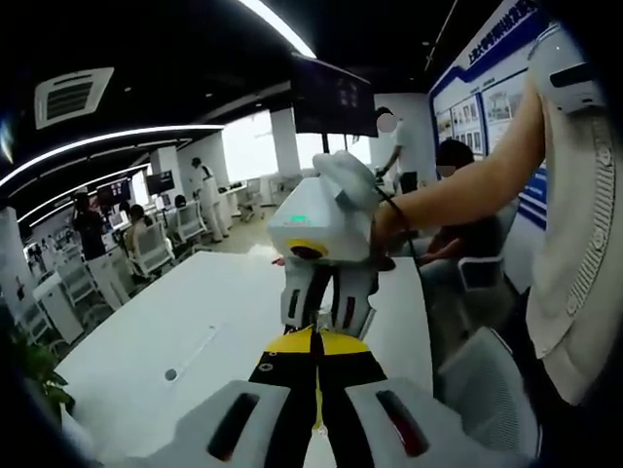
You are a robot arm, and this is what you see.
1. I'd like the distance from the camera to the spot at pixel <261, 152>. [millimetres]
5049
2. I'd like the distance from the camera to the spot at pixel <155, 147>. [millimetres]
4597
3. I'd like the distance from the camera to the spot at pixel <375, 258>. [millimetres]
169
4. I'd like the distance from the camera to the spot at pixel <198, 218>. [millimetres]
2968
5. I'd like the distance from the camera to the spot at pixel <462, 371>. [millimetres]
245
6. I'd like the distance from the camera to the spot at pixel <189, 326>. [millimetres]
533
